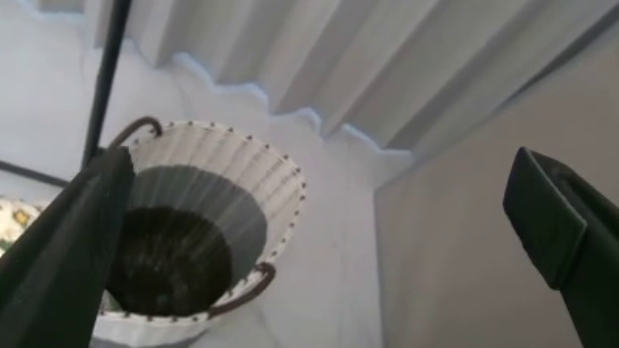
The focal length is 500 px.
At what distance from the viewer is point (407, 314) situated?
4.502 feet

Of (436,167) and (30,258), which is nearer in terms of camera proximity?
(30,258)

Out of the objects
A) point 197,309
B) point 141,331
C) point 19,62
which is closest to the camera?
point 141,331

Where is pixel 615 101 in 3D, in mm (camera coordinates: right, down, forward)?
(636, -151, 1080)

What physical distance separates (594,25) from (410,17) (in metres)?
0.489

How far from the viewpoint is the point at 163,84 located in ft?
4.957

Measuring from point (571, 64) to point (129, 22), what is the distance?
1185 mm

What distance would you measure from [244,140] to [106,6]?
28.12 inches

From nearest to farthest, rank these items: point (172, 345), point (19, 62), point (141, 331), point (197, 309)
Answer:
point (141, 331) → point (172, 345) → point (197, 309) → point (19, 62)

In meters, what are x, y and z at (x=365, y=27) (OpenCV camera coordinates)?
(0.153, -0.408, 1.416)

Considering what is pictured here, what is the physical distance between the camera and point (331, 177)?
162.4 centimetres

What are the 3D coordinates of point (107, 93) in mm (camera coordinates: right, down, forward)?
(-341, -135, 833)

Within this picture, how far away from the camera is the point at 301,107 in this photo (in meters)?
1.674

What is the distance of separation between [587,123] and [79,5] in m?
1.385

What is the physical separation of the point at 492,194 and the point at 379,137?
56.3 cm

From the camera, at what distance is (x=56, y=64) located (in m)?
1.379

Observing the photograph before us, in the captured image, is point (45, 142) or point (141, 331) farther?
point (45, 142)

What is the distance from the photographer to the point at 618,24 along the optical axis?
130.6 centimetres

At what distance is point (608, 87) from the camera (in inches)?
43.40

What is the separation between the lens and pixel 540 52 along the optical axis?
1450mm

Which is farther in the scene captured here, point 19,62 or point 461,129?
point 461,129

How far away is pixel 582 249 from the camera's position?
153mm

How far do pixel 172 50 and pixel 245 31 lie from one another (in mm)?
247
